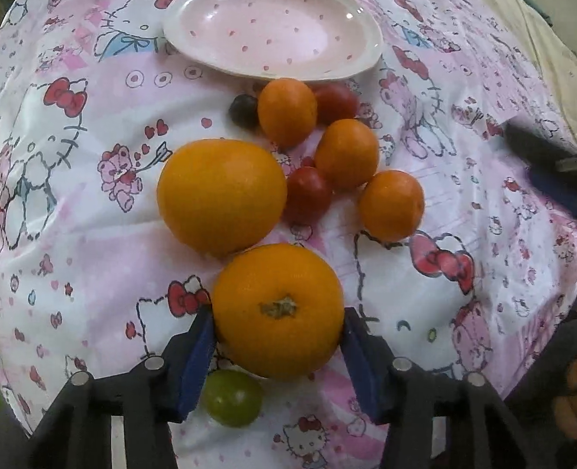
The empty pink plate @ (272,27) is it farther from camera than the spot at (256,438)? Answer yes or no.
yes

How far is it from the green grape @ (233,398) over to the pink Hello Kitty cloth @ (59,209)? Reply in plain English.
Going straight from the green grape @ (233,398) to the pink Hello Kitty cloth @ (59,209) covers 0.142 meters.

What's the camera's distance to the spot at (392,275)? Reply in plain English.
The spot at (392,275) appears at a camera distance of 0.157 meters.

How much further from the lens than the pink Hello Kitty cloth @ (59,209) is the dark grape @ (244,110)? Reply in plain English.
In this image, the dark grape @ (244,110) is behind the pink Hello Kitty cloth @ (59,209) by roughly 0.049 meters.

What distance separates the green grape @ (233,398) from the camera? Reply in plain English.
From the look of it, the green grape @ (233,398) is 0.103 meters from the camera.

